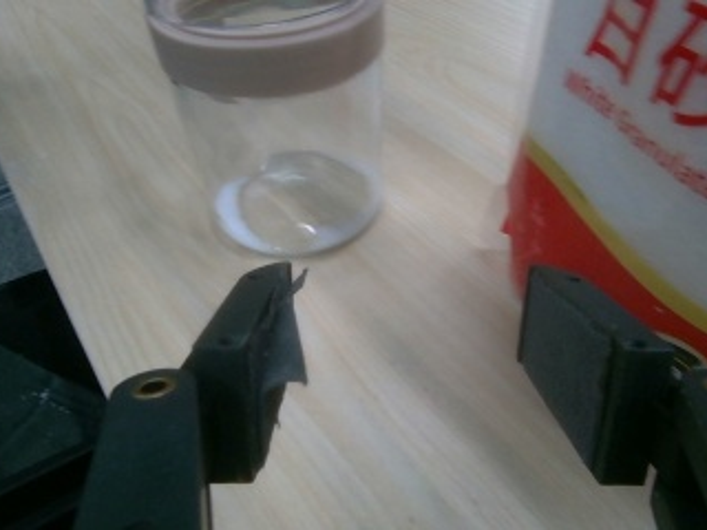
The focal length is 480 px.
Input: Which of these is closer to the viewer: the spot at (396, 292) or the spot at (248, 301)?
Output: The spot at (248, 301).
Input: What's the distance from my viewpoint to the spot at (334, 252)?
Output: 21 cm.
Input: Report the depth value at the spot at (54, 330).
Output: 31 cm.
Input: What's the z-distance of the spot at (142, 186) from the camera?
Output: 25 cm.
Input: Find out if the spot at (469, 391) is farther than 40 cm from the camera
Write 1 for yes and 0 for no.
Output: 0
